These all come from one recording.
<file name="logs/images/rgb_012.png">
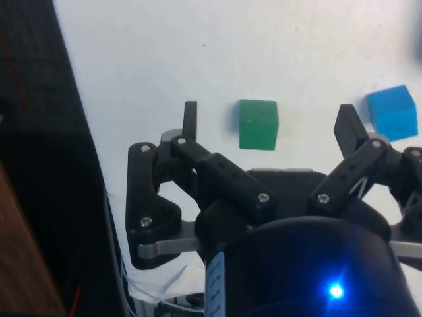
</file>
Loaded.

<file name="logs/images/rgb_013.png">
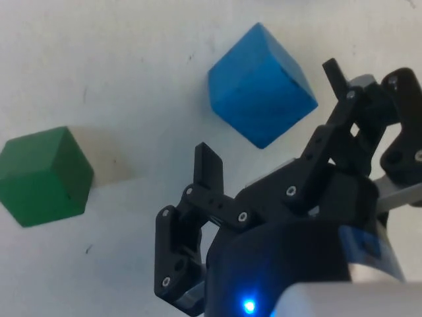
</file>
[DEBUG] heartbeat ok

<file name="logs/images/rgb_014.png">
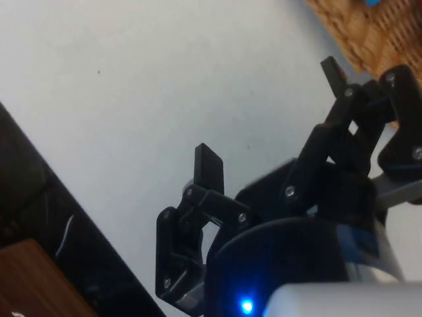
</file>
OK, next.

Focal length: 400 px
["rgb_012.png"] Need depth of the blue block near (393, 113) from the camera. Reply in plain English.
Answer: Measured from the camera, the blue block near (393, 113) is 499 millimeters away.
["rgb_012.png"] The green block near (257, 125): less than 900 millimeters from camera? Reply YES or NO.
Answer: YES
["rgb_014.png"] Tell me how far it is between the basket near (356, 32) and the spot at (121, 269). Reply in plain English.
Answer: Between the basket near (356, 32) and the spot at (121, 269), the distance is 579 millimeters.
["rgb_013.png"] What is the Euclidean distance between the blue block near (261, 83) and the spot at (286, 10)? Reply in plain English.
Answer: The segment joining the blue block near (261, 83) and the spot at (286, 10) has a length of 61 millimeters.
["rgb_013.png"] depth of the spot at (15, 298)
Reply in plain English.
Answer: The camera's distance to the spot at (15, 298) comes out to 443 millimeters.
